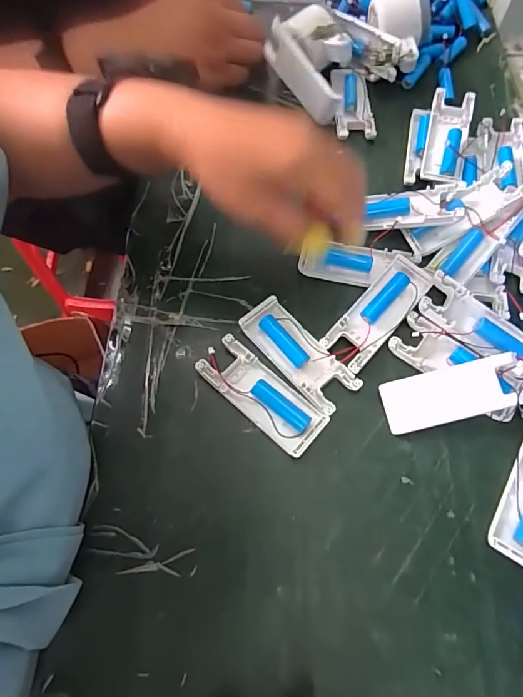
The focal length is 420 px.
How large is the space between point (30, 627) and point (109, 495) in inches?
3.29

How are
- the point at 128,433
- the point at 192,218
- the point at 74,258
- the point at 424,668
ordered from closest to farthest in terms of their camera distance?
the point at 424,668 → the point at 128,433 → the point at 192,218 → the point at 74,258

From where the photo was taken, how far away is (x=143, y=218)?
428 millimetres

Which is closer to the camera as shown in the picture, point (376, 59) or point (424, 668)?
point (424, 668)

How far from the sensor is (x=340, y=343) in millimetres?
344

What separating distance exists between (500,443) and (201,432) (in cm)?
22.9

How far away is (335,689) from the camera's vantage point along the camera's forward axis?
0.834 feet

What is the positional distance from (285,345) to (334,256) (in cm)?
9.4

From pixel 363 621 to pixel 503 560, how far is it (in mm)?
105

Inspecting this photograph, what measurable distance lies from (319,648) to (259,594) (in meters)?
0.048

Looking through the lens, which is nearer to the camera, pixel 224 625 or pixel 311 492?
pixel 224 625

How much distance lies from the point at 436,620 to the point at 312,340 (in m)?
0.209

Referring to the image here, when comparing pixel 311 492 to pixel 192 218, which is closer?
pixel 311 492

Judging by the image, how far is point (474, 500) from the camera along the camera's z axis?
0.295m

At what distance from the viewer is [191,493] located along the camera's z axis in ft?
1.010

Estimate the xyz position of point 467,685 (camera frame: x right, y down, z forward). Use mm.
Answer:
(127, 206, 253)

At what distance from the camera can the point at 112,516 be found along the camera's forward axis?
11.87 inches

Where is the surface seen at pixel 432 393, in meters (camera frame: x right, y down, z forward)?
(0.130, 0.033, 0.308)

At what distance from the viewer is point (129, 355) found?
13.85 inches

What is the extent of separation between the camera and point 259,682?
0.261 m

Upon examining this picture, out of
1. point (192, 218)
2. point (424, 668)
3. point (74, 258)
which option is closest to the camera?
point (424, 668)

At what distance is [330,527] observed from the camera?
29.6 centimetres

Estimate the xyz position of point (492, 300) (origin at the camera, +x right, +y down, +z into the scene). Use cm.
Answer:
(20.0, -4.1, 34.7)
